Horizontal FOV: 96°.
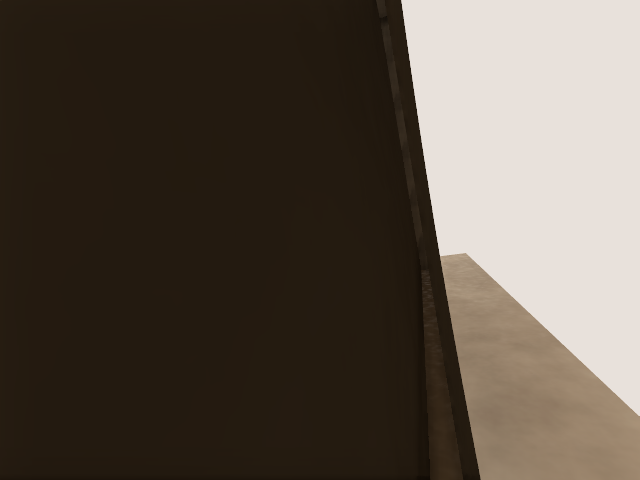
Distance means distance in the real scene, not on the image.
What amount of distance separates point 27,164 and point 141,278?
0.04 metres

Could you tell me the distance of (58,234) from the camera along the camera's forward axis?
0.220 ft

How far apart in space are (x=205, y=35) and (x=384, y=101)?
152.5 centimetres

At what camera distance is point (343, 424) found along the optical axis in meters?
0.22

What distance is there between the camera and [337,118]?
0.37m

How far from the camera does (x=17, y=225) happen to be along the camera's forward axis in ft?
0.20

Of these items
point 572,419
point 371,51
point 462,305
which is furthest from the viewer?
point 462,305

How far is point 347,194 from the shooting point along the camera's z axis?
13.98 inches

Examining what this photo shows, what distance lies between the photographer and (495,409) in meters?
0.95

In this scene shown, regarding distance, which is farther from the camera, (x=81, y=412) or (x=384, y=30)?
(x=384, y=30)

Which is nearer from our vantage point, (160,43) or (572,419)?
(160,43)

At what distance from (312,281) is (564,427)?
3.559 feet

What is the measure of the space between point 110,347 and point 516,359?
59.94 inches

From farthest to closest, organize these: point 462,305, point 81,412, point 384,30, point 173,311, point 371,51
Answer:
point 384,30, point 462,305, point 371,51, point 173,311, point 81,412

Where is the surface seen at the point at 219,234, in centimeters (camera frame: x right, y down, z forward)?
(-4.2, -0.2, 12.0)

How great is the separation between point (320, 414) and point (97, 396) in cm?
14.8

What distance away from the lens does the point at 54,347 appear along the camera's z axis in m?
0.06

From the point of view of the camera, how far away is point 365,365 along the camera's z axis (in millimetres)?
310

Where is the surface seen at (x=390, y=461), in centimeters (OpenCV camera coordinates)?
(8.6, 27.2, 35.1)

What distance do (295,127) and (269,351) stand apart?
0.16m

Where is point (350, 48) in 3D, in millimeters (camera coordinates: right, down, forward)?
(62, -389, 583)

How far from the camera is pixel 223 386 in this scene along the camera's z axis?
10.9cm

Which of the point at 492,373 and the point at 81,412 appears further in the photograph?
the point at 492,373
